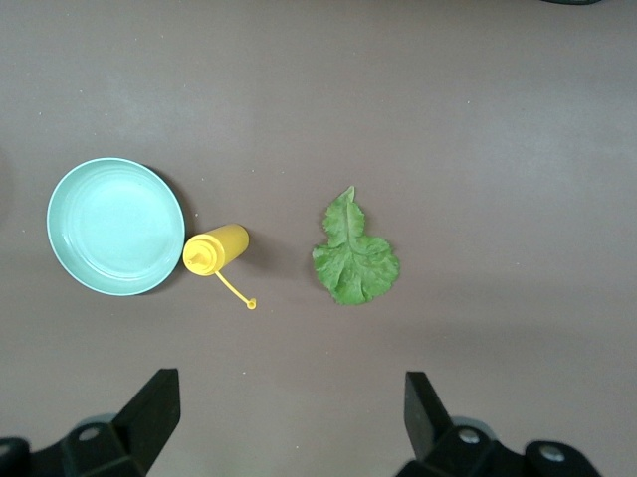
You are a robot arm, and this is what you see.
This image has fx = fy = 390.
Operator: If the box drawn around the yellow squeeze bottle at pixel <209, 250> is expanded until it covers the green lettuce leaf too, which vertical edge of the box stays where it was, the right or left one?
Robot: left
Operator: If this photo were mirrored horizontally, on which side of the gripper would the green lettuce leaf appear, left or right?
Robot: left
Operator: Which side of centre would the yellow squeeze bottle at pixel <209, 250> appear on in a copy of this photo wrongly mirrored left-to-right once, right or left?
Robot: right
